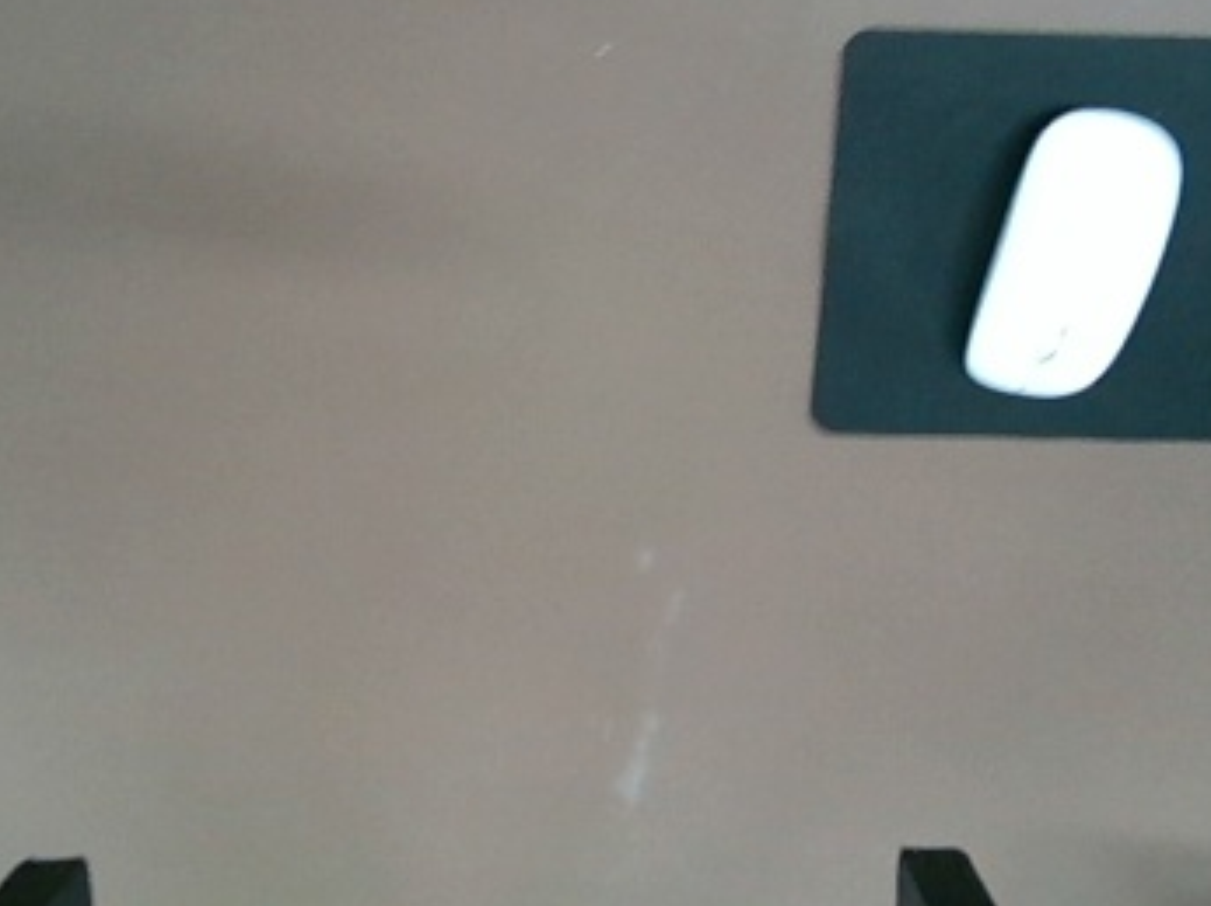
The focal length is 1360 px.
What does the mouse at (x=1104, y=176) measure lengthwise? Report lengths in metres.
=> 0.110 m
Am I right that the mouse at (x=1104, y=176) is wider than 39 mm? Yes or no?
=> yes
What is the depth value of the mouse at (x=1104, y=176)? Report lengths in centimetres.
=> 48.3 cm
